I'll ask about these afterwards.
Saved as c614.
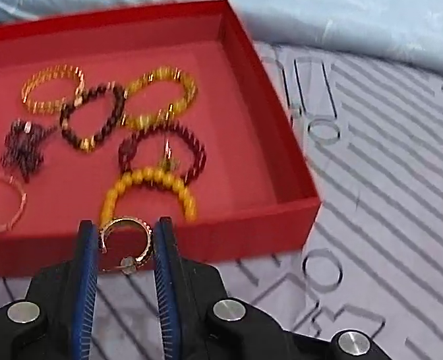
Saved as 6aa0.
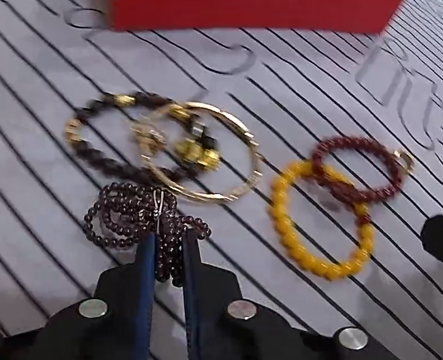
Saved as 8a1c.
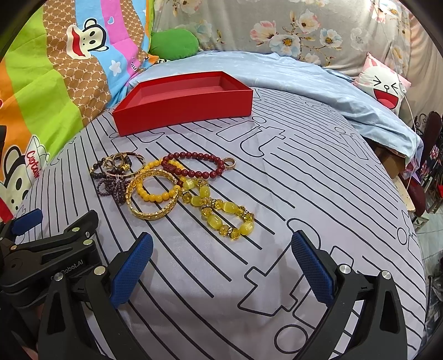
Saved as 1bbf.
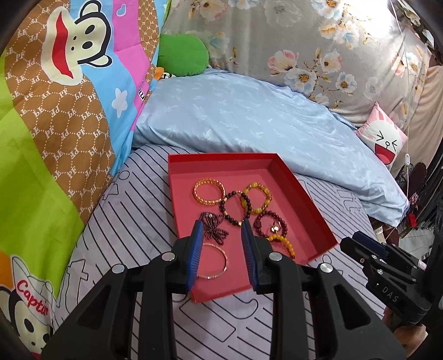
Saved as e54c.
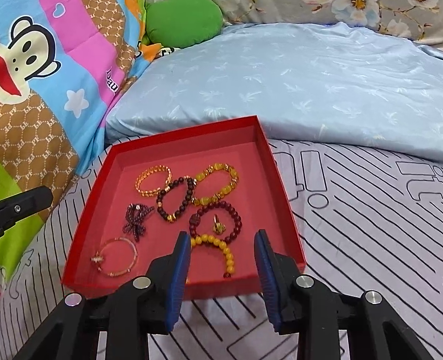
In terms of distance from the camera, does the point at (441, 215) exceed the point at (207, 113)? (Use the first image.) No
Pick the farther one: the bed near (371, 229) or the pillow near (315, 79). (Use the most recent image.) The pillow
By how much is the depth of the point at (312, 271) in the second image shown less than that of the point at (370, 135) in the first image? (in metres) 0.143 meters
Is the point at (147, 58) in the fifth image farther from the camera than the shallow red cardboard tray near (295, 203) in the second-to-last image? Yes
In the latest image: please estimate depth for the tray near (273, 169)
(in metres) 0.259 meters
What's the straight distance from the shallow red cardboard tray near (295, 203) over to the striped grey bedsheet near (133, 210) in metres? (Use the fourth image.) 0.303 meters
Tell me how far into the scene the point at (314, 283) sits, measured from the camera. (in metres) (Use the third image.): 0.072 meters
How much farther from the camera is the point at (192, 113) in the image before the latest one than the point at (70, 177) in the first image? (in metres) 0.167 meters
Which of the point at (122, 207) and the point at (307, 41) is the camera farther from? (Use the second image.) The point at (307, 41)
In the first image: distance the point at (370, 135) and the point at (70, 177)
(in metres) 0.231 meters
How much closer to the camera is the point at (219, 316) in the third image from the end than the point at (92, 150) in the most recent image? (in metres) 0.359 meters
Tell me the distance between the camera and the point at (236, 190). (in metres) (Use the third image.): 0.176 meters
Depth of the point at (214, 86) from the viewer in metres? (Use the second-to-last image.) 0.685 meters
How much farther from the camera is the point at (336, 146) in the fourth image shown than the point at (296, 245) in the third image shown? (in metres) 0.454 meters
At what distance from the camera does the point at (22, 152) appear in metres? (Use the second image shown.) 0.150 meters
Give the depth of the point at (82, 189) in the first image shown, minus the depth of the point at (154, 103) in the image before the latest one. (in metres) -0.180 meters
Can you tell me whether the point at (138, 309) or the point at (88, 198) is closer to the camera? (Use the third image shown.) The point at (138, 309)
